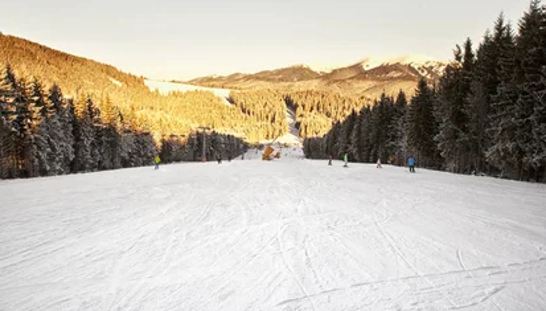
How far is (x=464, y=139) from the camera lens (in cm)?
3315

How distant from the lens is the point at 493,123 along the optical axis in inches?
1137

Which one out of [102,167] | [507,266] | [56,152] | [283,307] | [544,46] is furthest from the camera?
[102,167]

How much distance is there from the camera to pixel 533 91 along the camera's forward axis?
2250 centimetres

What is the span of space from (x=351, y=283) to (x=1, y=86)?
4153 cm

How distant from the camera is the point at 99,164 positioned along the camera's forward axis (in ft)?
172

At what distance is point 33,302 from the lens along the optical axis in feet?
11.9

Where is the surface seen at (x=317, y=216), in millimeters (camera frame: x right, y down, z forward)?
(1165, 1609, 8437)

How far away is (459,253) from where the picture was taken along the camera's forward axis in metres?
5.48

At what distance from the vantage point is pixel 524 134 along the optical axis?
23.4 metres

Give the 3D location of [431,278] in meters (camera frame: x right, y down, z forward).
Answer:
(2.17, 1.69, 4.41)

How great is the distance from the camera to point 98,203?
10.3 metres

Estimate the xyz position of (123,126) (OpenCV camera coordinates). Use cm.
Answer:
(-2772, -518, 6054)

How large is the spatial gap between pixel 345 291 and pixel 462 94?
37.7 m

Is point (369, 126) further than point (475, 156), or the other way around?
point (369, 126)

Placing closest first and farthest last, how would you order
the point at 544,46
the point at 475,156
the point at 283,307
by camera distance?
the point at 283,307, the point at 544,46, the point at 475,156

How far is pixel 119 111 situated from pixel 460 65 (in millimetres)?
55179

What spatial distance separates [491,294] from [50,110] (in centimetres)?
4828

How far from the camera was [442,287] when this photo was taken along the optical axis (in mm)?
4120

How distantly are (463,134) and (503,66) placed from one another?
7634mm

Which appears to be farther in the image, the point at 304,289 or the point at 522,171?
the point at 522,171

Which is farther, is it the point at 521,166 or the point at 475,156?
the point at 475,156

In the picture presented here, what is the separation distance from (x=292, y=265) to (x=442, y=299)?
2.04m
